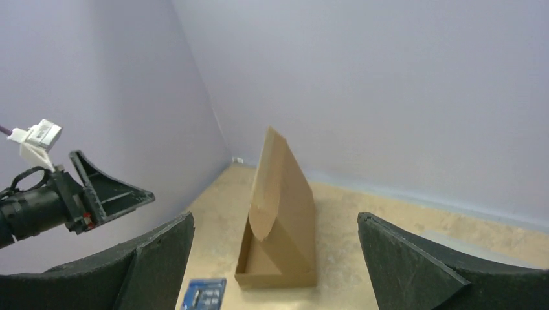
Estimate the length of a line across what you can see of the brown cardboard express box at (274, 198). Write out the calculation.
Real span ≈ 37.0 cm
Edge pixels: (274, 130), (275, 287)
Apparent span = √((275 - 274)² + (287 - 130)²) = 157 px
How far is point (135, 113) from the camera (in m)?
0.804
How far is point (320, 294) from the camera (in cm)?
62.3
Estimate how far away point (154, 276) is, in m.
0.097
